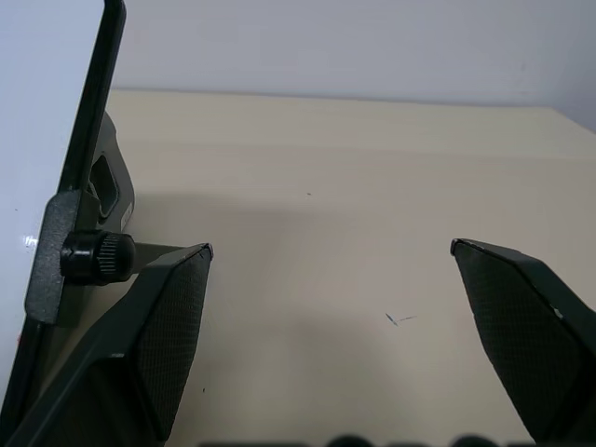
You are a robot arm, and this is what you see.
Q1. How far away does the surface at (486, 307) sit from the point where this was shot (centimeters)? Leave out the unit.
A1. 8.7

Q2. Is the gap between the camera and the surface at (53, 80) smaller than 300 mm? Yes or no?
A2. yes

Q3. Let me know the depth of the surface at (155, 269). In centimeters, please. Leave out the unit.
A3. 7.8

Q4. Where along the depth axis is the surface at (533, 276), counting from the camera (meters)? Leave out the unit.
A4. 0.074

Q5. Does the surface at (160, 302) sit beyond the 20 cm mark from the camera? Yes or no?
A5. no

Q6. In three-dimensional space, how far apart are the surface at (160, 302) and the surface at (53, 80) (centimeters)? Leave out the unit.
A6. 8.9

